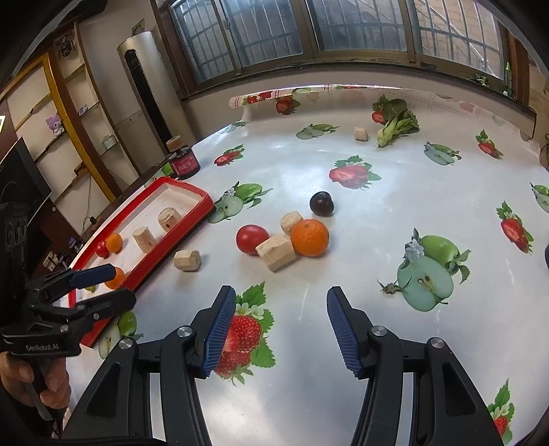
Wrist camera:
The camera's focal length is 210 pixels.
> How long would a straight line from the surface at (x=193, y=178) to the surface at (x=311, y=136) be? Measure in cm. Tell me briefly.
roughly 26.1 centimetres
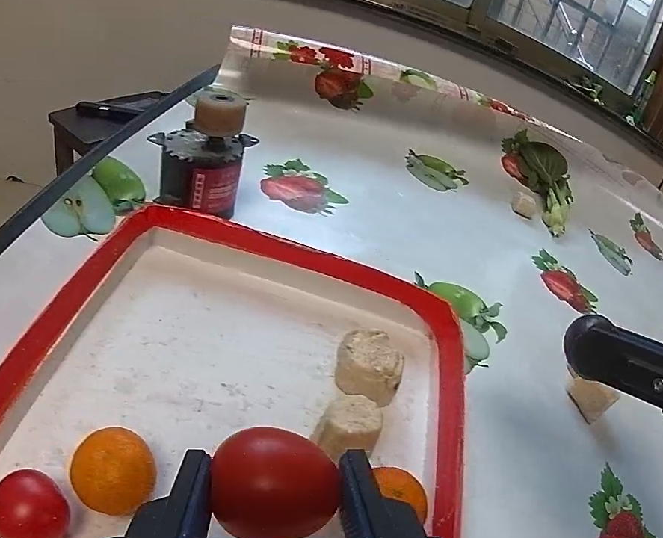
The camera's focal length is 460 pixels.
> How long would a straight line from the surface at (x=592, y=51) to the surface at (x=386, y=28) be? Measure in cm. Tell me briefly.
roughly 76.2 centimetres
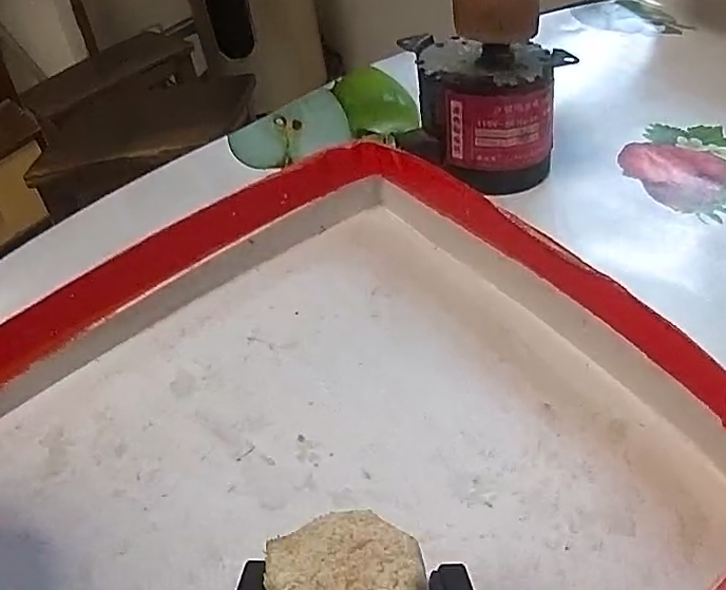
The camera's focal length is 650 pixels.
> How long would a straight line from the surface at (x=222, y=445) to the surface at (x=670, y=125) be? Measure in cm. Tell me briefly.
roughly 27.7 centimetres
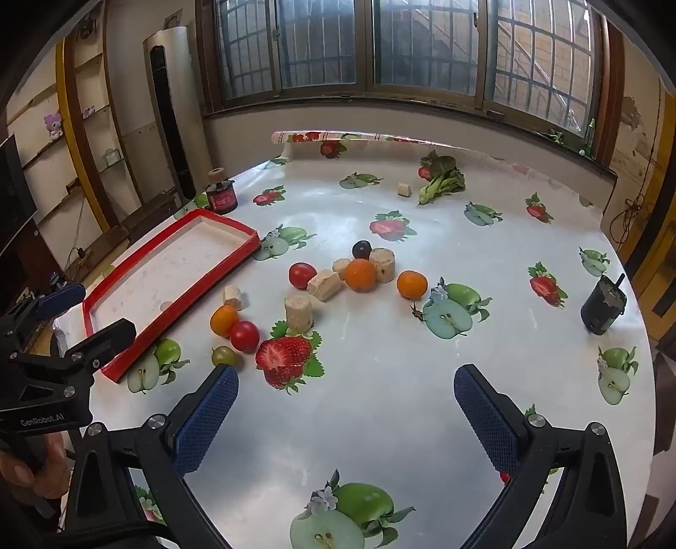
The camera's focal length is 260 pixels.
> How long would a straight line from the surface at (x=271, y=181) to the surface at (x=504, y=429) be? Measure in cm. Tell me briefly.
roughly 62.6 centimetres
